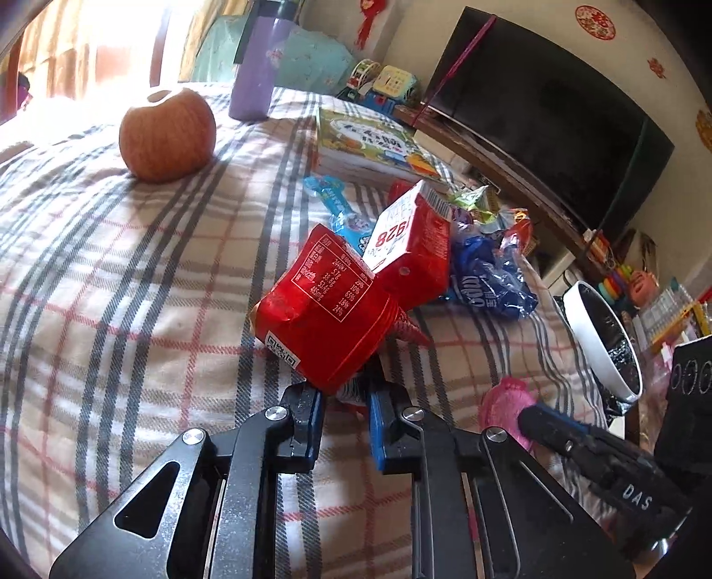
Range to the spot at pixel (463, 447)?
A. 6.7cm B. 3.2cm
A
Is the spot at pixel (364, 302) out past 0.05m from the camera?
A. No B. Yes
B
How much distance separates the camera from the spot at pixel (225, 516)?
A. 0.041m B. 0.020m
A
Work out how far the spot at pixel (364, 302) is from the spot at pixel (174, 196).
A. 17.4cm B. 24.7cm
A
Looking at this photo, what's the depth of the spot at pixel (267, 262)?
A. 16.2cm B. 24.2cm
A
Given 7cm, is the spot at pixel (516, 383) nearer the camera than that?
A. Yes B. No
B
